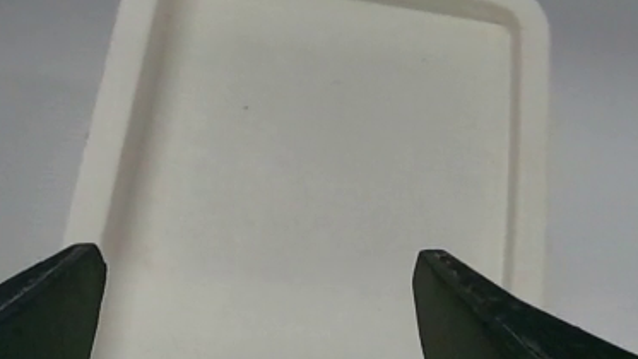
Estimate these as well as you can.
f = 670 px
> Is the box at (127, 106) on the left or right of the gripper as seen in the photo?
left
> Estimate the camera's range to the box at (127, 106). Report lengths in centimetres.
26.1 centimeters
